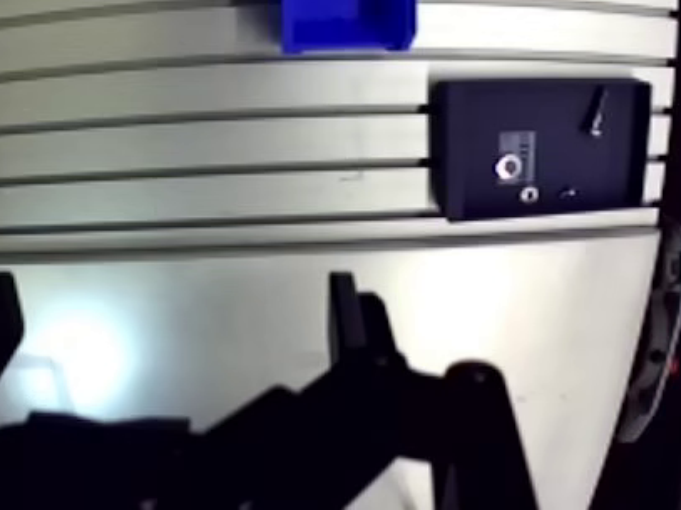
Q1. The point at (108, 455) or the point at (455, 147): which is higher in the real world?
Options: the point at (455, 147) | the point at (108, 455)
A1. the point at (108, 455)

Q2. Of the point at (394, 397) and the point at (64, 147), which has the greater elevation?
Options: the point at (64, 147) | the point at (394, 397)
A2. the point at (394, 397)

